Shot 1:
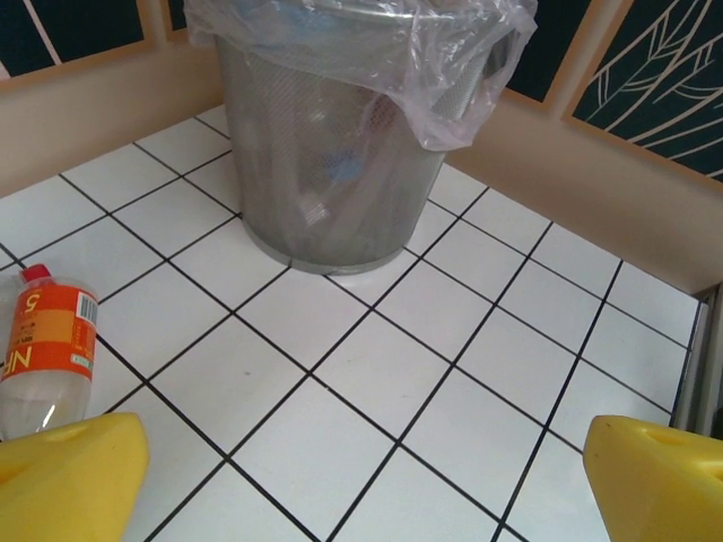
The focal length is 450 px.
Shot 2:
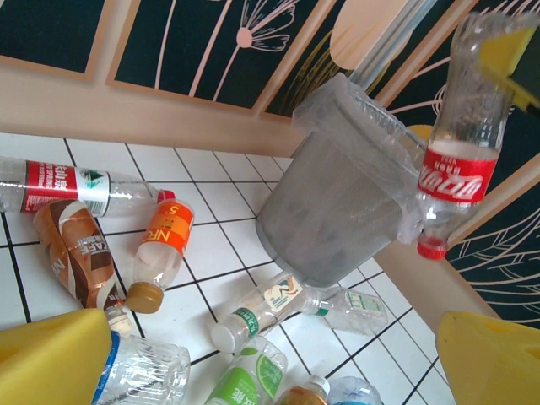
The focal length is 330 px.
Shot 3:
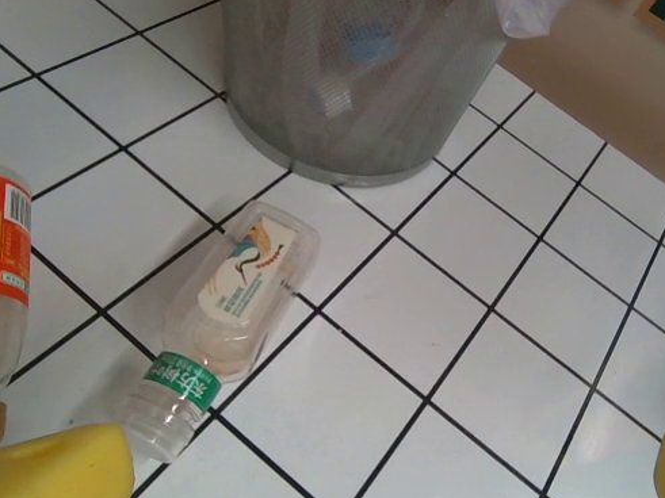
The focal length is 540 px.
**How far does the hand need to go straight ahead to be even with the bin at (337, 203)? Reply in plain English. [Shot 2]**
The along-axis distance from the fingertips to the bin at (337, 203) works out to 15.3 inches.

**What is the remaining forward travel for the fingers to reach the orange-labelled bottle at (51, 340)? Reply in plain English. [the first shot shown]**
The fingertips would draw even with the orange-labelled bottle at (51, 340) after a forward move of 8.1 inches.

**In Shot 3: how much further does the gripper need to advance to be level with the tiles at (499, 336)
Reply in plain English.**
Projected onto the approach axis, the distance from the fingertips to the tiles at (499, 336) comes to 11.0 inches.

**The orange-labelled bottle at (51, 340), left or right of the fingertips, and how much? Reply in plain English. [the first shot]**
For the fingers to line up with the orange-labelled bottle at (51, 340), the hand should shift 9.2 inches left.

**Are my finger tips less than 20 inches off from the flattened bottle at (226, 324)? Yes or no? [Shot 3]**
yes

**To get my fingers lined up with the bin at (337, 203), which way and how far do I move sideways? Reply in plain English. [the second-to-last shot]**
Seen from the wrist camera, the bin at (337, 203) is offset from the fingertips by 4.0 inches right.

